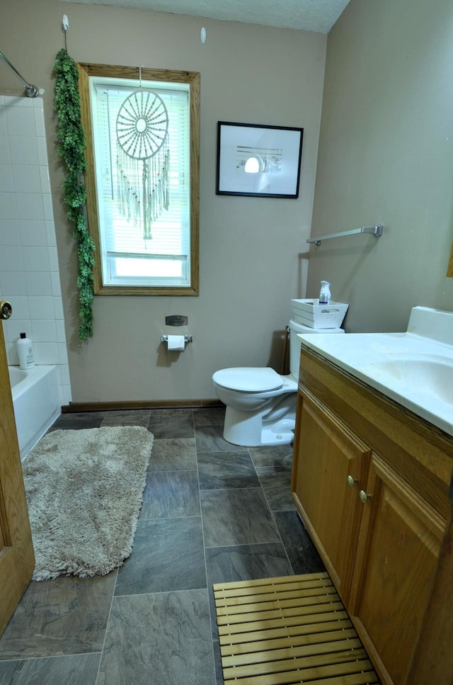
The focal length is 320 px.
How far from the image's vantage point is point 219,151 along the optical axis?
2.13 meters

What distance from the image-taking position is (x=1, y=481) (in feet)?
3.30

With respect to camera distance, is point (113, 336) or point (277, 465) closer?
point (277, 465)

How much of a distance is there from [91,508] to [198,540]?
52 cm

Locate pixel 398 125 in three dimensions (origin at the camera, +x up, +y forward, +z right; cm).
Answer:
(95, 142, 75)

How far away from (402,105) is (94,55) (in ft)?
5.79

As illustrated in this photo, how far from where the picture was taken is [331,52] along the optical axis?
202cm

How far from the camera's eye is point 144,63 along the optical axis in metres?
1.97

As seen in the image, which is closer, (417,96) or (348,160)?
(417,96)

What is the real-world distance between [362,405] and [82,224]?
6.48 feet

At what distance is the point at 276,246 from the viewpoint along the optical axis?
2.35 metres

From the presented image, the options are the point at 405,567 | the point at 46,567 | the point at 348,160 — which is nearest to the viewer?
the point at 405,567

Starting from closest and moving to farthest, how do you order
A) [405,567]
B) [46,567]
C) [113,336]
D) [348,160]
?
[405,567]
[46,567]
[348,160]
[113,336]

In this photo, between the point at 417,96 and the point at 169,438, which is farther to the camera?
the point at 169,438

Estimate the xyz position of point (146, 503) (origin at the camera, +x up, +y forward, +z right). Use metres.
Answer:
(-0.76, 1.54, -0.38)

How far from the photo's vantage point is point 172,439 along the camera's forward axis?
2.09 m

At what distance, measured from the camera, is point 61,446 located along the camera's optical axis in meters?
1.94

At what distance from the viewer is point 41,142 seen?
6.52 ft

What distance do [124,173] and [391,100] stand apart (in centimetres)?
156

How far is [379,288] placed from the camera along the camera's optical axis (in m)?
1.56

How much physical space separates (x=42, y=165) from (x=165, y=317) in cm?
120

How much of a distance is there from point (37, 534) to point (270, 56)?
9.51ft

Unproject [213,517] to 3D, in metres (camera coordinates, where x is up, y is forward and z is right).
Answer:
(-0.79, 1.47, -0.06)
